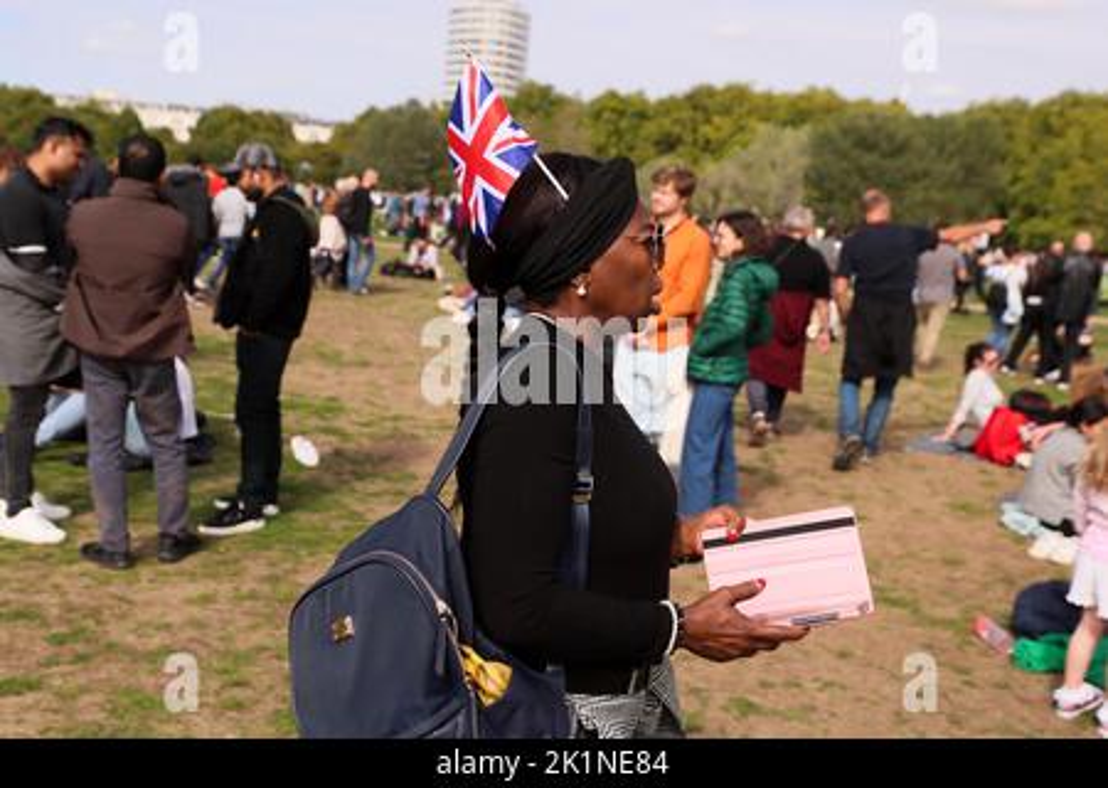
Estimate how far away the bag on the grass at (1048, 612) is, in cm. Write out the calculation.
Edges: (1010, 613), (1079, 613)
Real size: about 36.1 cm
Size in pixels = 1079 - 1010 = 69 px
Focal length: about 1130 px
Depth = focal length * real size / size in pixels = 1130 * 36.1 / 69 = 591.2 cm
